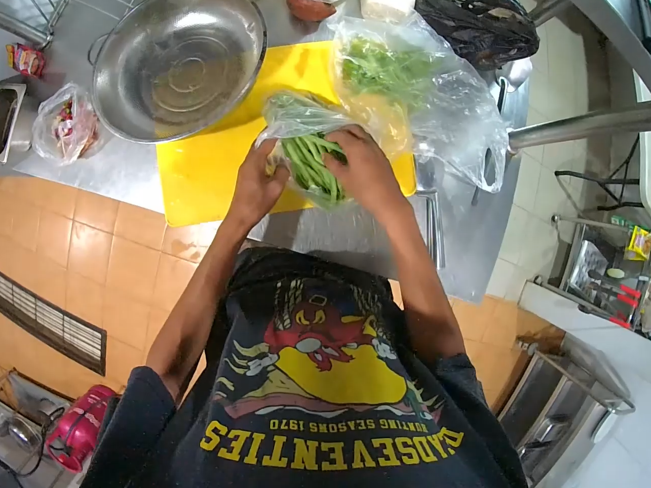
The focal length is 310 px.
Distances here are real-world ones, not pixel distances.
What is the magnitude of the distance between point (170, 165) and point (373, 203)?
1.160ft

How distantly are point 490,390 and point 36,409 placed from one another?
10.750 feet

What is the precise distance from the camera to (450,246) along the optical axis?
55.8 cm

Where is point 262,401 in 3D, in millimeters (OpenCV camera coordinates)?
(-50, 132, 233)

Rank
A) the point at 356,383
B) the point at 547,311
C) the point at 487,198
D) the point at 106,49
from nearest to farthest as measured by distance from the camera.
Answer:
the point at 356,383 < the point at 106,49 < the point at 487,198 < the point at 547,311

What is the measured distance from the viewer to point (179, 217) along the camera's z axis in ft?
1.626

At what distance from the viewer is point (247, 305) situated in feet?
1.326

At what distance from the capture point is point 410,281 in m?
0.375

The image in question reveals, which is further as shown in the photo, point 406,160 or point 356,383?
point 406,160

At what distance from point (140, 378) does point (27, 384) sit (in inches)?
97.15

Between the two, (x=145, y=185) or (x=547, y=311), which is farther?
(x=547, y=311)

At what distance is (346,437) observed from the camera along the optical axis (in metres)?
0.208

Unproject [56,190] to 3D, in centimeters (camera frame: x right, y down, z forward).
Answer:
(-143.3, -30.5, 119.8)

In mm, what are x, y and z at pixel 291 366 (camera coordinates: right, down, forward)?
(-31, 121, 289)

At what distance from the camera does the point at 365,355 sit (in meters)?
0.323

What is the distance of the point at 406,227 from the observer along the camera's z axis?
376 millimetres

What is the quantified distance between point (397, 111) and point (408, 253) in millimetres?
202

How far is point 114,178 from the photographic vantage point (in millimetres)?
487

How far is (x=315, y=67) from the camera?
1.580ft

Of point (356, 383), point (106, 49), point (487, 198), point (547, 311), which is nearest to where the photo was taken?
point (356, 383)

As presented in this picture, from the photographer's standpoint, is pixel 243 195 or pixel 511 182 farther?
pixel 511 182

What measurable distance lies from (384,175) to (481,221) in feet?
0.964

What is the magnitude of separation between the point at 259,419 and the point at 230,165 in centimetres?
41.9
